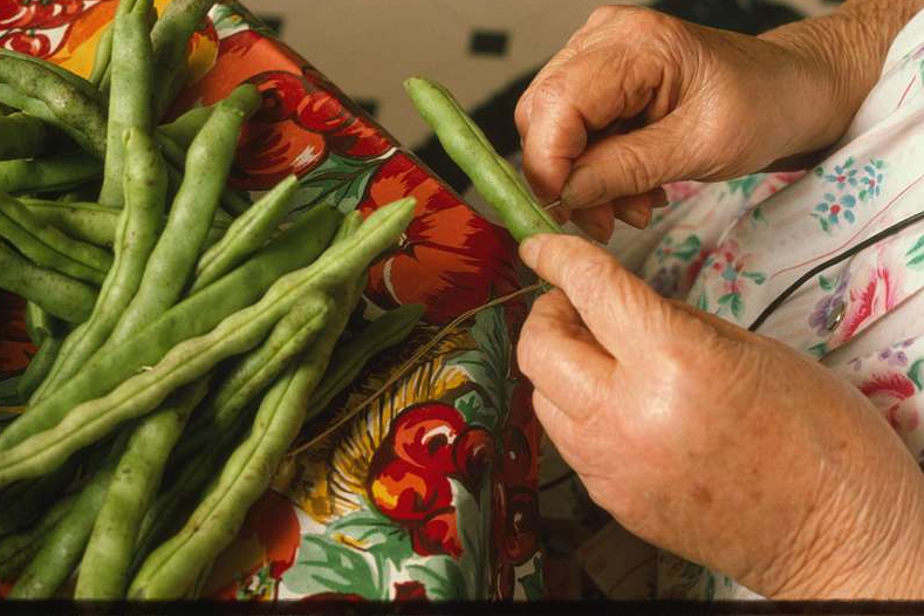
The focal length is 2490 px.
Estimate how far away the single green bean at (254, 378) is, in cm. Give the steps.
Endpoints: (324, 294), (176, 461)
Physical span ≈ 8.6 cm
Apparent span = sqrt((324 - 176)^2 + (461 - 294)^2) = 223 px
Distance = focal length * physical span / apparent span = 2490 * 8.6 / 223 = 96.0 cm
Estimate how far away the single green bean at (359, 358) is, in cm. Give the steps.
Endpoints: (308, 407), (422, 307)
Physical span ≈ 6.1 cm
Apparent span = sqrt((422 - 308)^2 + (407 - 307)^2) = 152 px
Distance = focal length * physical span / apparent span = 2490 * 6.1 / 152 = 99.9 cm
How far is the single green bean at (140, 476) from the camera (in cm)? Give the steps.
Endpoints: (179, 390), (92, 599)
Physical span ≈ 8.6 cm
Apparent span = sqrt((179 - 92)^2 + (599 - 390)^2) = 226 px
Distance = focal length * physical span / apparent span = 2490 * 8.6 / 226 = 94.8 cm
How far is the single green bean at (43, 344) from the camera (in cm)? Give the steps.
Endpoints: (37, 305), (27, 401)
Physical span ≈ 3.8 cm
Apparent span = sqrt((37 - 27)^2 + (401 - 305)^2) = 97 px
Distance = focal length * physical span / apparent span = 2490 * 3.8 / 97 = 97.5 cm
